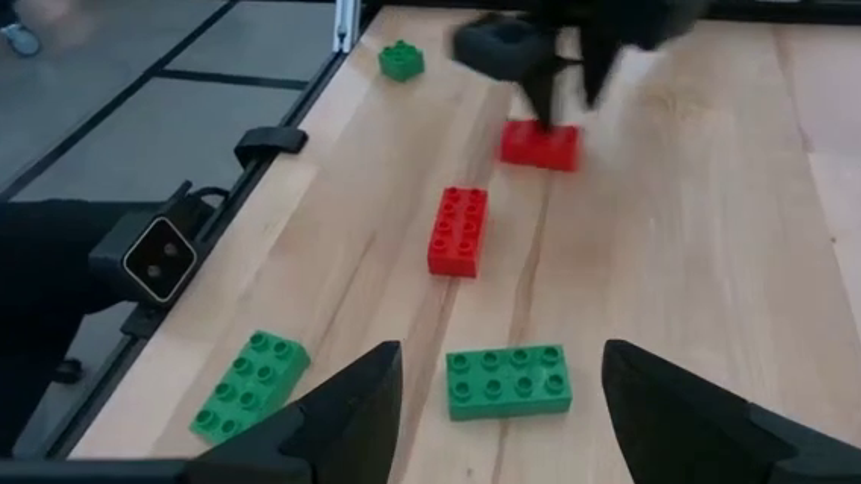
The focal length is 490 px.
When painting this scene from back to front, would the green block near (507, 381) be painted after the green brick near (399, 58)? Return JSON. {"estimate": "yes"}
With y growing downward, would a filter keeping objects whose y is greater than the y of the green block near (507, 381) keep the green brick near (399, 58)? Return JSON. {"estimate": "no"}
Would it be wrong to say the gripper is to the left of the green brick near (399, 58) in the wrist camera image? Return JSON. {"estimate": "yes"}
